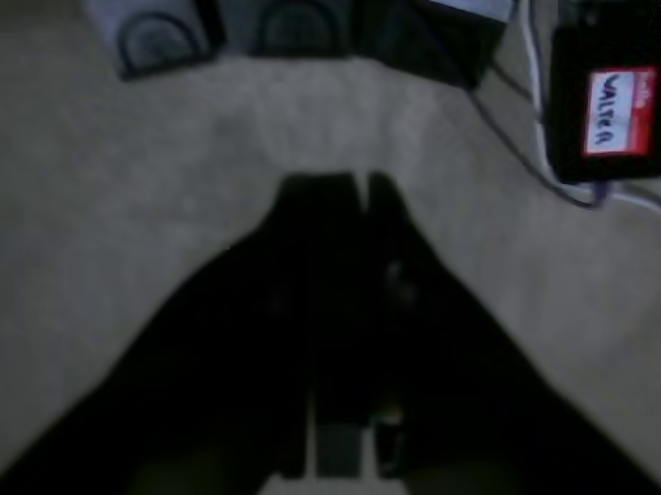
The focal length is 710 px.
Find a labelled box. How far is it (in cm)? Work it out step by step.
Position in the image: (617, 107)
Endpoints: (608, 181), (626, 2)
Size in pixels = sqrt((626 - 608)**2 + (181 - 2)**2) = 180 px
Actual size ~ 15.3 cm
Distance from the camera = focal length * actual size / size in pixels = 710 * 15.3 / 180 = 60.4 cm
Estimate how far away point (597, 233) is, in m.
0.78
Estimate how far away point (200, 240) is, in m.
0.78
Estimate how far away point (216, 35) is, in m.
0.63
